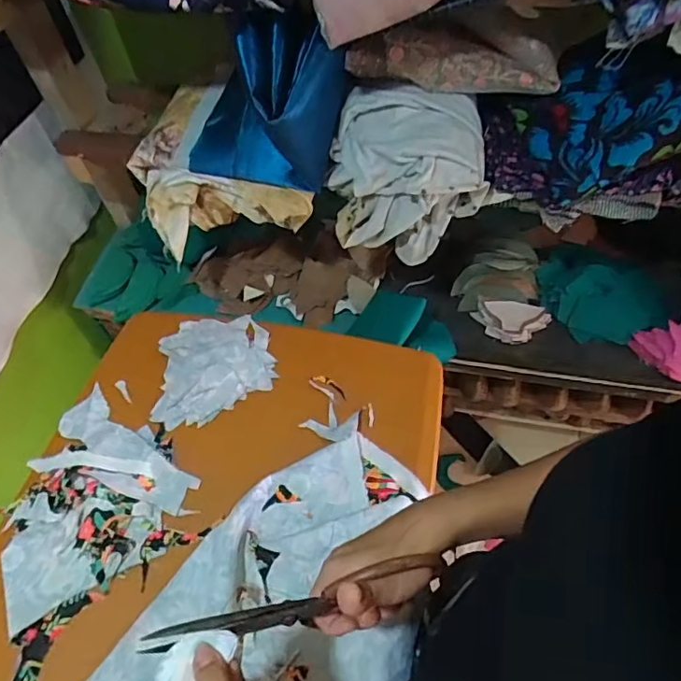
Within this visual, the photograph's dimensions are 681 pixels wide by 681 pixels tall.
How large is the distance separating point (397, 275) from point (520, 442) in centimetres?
69.3

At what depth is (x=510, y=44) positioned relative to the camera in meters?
0.624

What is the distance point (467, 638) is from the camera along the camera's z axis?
43.3 centimetres

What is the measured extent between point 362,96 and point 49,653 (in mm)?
705

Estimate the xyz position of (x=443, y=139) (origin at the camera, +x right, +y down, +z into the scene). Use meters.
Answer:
(0.119, -0.234, 0.634)

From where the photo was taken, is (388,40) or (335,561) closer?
(335,561)

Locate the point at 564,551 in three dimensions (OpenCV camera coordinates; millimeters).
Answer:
(177, 166, 444)

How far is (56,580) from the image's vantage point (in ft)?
2.007

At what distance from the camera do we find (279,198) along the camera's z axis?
69.9 cm

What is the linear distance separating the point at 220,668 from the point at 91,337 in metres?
0.935

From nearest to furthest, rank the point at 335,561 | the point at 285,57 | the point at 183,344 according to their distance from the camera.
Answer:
the point at 335,561
the point at 285,57
the point at 183,344

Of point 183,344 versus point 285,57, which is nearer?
point 285,57

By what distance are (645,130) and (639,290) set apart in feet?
1.165

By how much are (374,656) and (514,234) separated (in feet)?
2.294

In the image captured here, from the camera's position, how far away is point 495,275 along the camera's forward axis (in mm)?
874

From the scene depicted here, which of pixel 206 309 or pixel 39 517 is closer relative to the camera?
pixel 39 517

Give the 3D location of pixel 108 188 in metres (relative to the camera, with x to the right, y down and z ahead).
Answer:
(-0.408, -0.269, 0.962)

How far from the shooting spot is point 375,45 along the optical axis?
2.050ft

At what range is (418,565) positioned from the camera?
1.210 feet

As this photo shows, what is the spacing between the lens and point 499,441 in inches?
55.90

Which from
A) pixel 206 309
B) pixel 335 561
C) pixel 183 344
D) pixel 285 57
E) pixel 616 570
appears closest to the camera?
pixel 335 561

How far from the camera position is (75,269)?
3.529ft

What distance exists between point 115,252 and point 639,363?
915 millimetres
